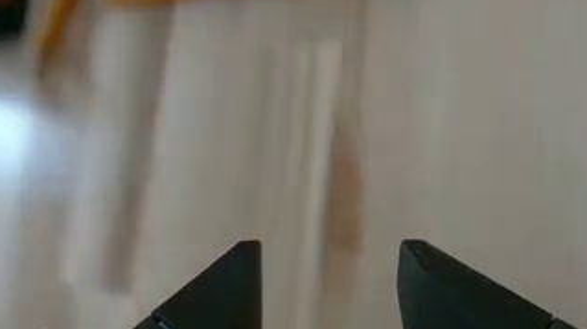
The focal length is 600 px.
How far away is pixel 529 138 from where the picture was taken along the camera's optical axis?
0.204 m

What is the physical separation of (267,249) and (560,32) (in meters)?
0.134

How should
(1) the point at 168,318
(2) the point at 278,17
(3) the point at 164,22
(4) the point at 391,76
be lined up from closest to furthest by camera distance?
(1) the point at 168,318 < (4) the point at 391,76 < (2) the point at 278,17 < (3) the point at 164,22

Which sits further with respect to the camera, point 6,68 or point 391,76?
point 6,68

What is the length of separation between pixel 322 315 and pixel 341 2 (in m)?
0.126

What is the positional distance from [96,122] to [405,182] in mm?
160

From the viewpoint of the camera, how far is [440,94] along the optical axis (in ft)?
0.727

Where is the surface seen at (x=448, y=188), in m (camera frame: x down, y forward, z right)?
(0.008, 0.213, 0.055)

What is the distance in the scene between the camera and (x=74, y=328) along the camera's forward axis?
0.273m

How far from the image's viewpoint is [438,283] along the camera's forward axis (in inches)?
3.35

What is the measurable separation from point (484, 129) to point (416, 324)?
5.24 inches

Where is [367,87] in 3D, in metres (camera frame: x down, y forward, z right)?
(-0.030, 0.235, 0.029)

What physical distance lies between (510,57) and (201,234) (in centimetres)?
14.1

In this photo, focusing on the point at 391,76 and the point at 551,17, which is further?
the point at 391,76

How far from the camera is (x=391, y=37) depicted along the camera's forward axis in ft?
0.772

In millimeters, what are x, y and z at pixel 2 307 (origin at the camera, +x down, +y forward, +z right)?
(72, 296, -146)

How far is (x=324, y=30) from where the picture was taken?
0.817 ft

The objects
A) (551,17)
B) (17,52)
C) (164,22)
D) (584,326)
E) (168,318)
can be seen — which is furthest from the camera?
(17,52)

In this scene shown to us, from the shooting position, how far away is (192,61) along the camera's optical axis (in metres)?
0.277

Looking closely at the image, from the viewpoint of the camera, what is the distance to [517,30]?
0.702ft

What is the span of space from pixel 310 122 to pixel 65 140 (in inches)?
5.36

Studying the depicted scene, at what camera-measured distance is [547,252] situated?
0.194 m

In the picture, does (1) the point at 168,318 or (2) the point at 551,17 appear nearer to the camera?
(1) the point at 168,318
